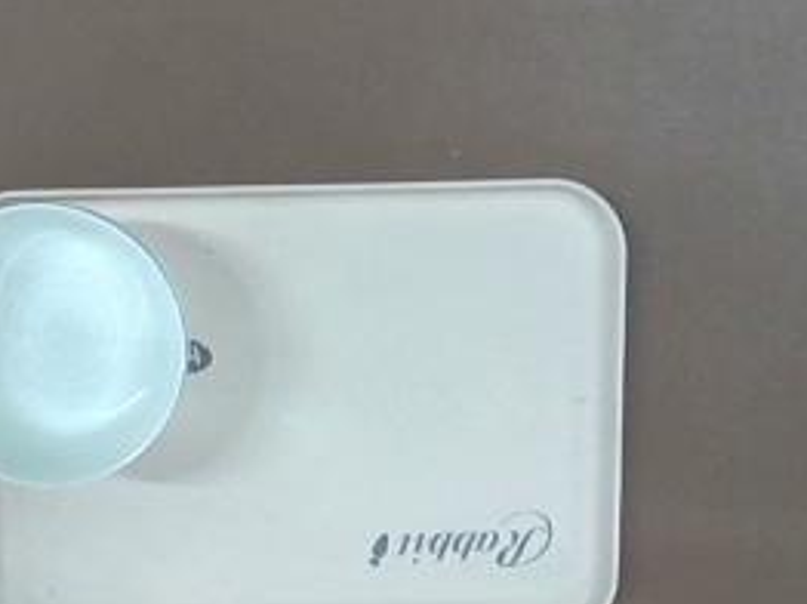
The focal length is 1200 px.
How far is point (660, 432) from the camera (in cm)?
55.9
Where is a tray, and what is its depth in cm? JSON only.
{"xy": [383, 519], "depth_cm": 56.8}
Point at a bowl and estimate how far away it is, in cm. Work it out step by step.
Position in the image: (44, 334)
Edges: (44, 204), (44, 485)
Span in pixels = 485 − 204 = 281 px
Actual span ≈ 12.0 cm
Distance from the camera = focal length × actual span ÷ span in pixels = 1200 × 12.0 ÷ 281 = 51.2 cm
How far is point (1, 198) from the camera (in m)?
0.545
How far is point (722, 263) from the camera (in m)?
0.544
